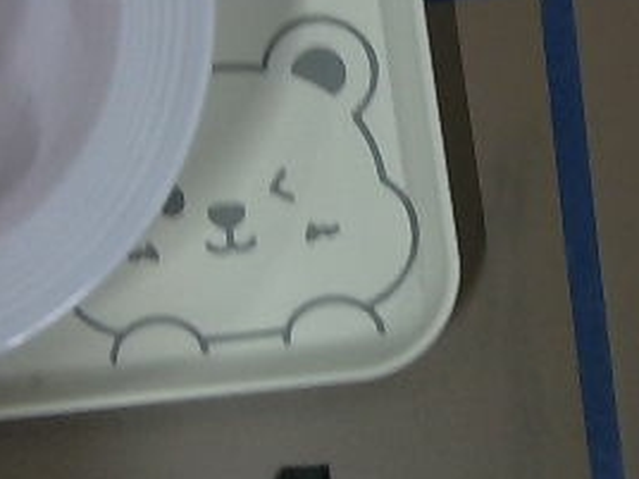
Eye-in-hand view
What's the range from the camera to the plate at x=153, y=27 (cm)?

34.2 cm

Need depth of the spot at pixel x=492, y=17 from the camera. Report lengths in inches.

12.8 in

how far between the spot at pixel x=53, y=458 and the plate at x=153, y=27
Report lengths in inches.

5.6 in

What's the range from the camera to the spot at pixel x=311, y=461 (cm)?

35.9 cm

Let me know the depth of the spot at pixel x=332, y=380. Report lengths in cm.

34.1 cm

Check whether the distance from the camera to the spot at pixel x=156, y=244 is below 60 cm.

Yes

